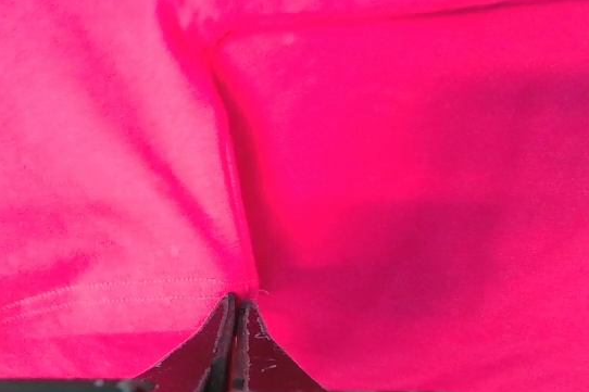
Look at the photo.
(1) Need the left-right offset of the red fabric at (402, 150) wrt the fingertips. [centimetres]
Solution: right by 5.8
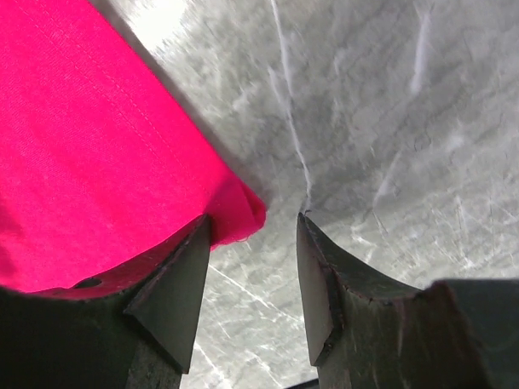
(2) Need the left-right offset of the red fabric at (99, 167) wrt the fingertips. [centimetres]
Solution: left by 6.3
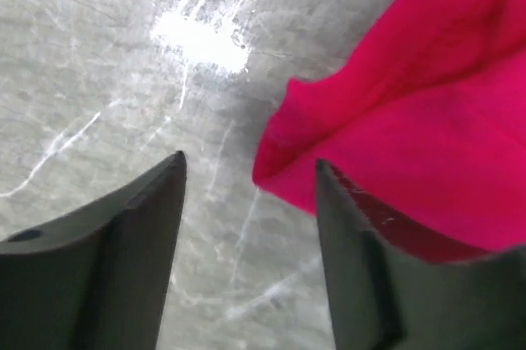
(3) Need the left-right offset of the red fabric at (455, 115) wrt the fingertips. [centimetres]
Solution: right by 7.8
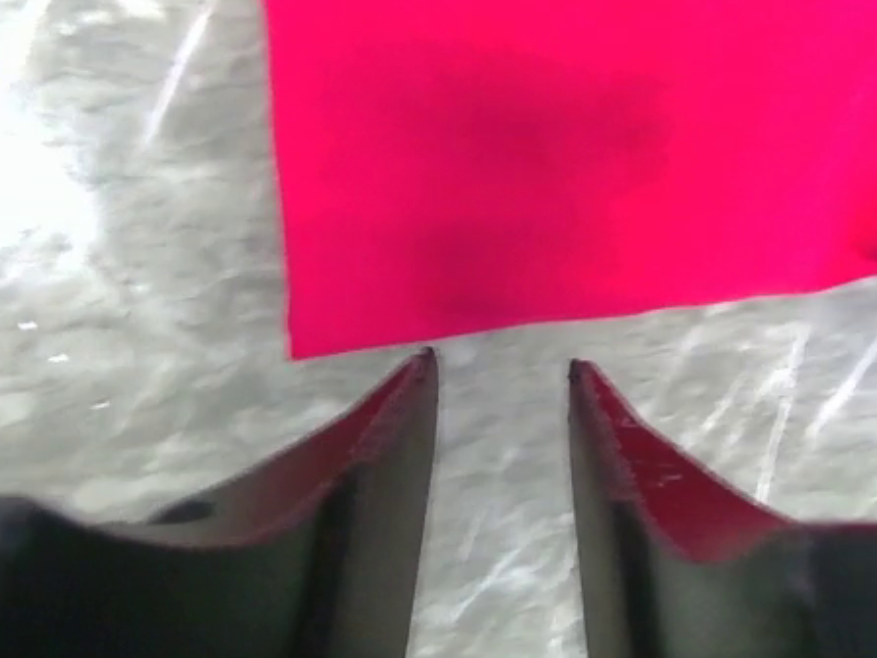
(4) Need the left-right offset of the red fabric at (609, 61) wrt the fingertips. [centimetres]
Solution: right by 2.6
